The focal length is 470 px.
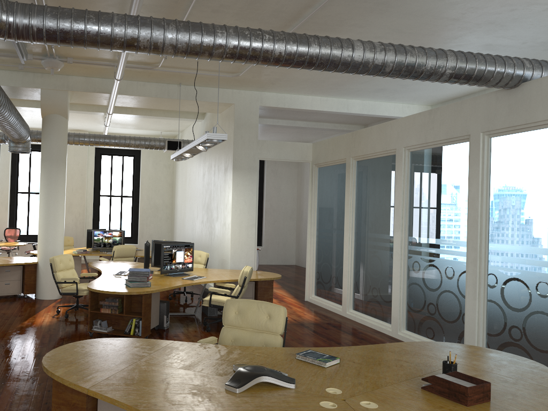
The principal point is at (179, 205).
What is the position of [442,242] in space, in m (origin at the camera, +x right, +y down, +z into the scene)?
(3.63, 0.51, 6.55)

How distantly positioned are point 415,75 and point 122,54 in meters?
3.74

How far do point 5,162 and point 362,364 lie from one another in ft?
46.8

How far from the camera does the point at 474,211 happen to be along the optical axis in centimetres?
593

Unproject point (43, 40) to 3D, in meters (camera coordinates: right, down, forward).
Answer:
(-1.25, -1.52, 4.38)

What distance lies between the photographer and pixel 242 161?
9.97m

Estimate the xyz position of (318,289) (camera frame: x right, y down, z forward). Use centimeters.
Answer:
(292, 176, 996)

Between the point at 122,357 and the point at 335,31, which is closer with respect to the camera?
the point at 122,357

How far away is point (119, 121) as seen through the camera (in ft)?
46.1

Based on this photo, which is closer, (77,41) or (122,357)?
(122,357)

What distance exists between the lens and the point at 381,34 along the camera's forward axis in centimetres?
671

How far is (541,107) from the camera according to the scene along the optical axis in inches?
201

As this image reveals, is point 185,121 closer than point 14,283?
No

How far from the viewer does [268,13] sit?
6.11 metres

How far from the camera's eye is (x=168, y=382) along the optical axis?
3072mm

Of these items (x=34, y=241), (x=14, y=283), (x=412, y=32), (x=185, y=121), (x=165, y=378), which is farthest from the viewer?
(x=34, y=241)

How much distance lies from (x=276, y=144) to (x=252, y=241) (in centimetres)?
213

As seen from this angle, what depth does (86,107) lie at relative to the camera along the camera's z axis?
1199 centimetres

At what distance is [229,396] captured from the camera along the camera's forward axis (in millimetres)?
2872

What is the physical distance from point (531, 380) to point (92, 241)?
1009 centimetres

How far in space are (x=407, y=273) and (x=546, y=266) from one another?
2.24 meters

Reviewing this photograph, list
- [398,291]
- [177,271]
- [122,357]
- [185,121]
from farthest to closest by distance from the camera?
[185,121], [177,271], [398,291], [122,357]

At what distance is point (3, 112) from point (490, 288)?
7.50 meters
